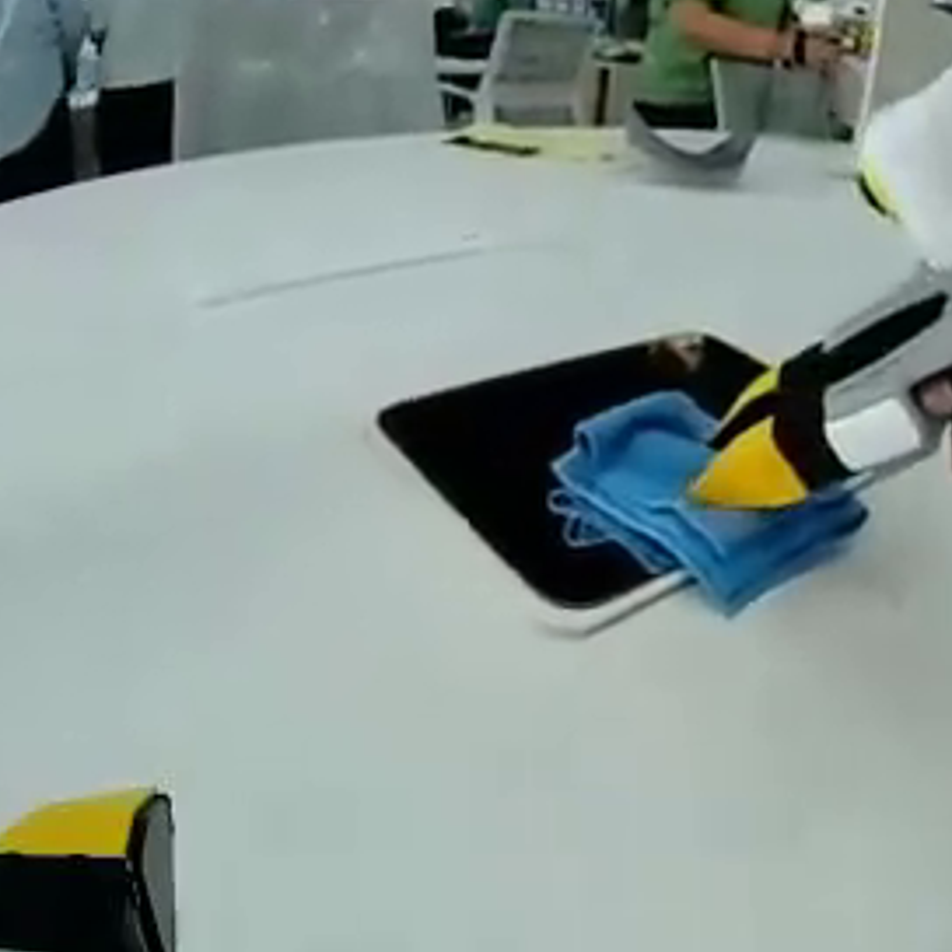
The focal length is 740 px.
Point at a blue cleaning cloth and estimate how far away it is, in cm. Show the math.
Location: (631, 463)
Endpoints: (575, 436), (803, 573)
Apparent size = sqrt((803 - 575)^2 + (573 - 436)^2) = 266 px
True size: about 10.8 cm
Distance from the camera = focal length * true size / apparent size = 740 * 10.8 / 266 = 30.0 cm
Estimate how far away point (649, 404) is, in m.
0.309
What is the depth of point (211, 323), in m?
0.441
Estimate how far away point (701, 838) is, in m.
0.191
